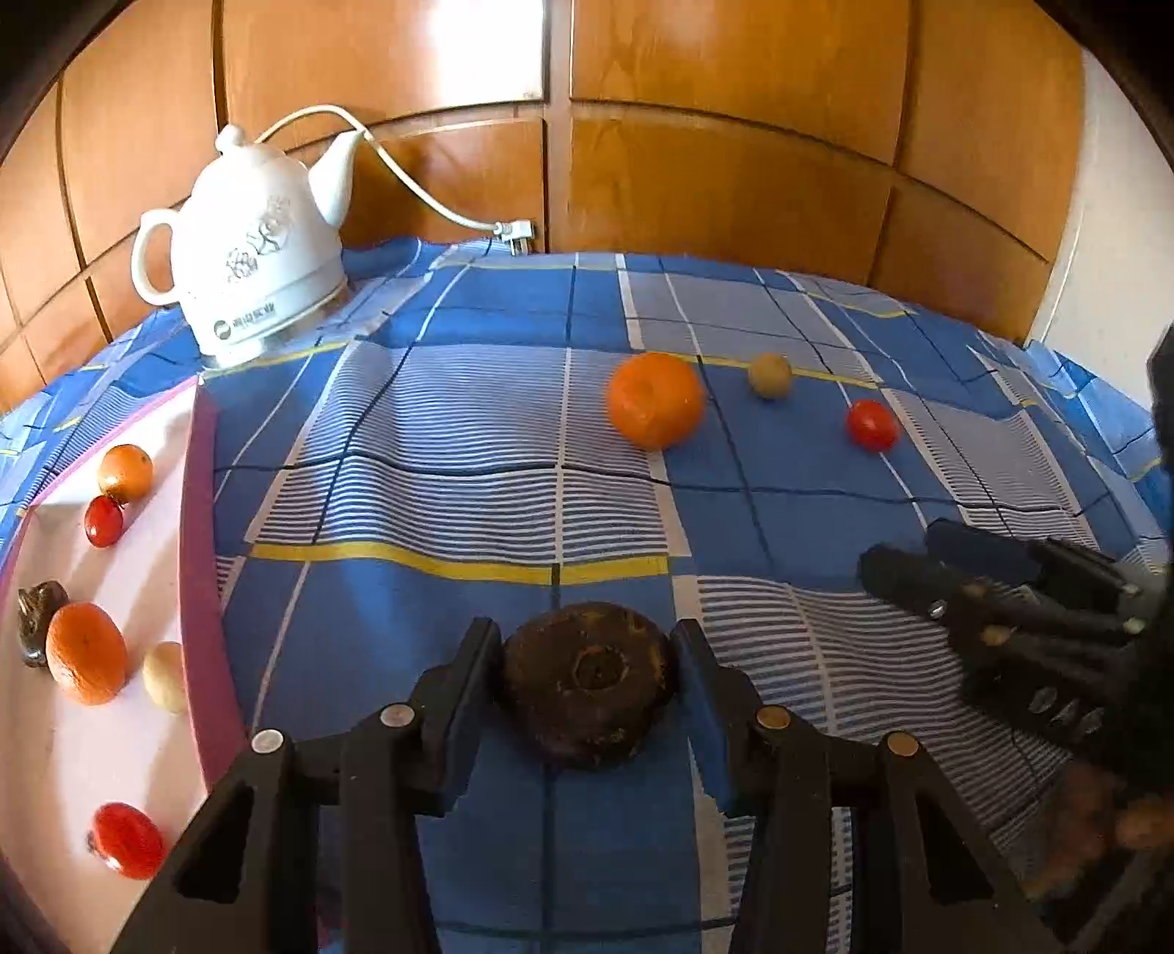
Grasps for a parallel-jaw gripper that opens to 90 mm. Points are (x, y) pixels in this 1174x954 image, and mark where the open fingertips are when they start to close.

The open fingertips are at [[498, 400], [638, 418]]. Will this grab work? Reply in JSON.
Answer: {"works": false, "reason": "finger_hits_object"}

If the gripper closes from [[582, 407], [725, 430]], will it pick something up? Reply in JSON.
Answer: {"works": true}

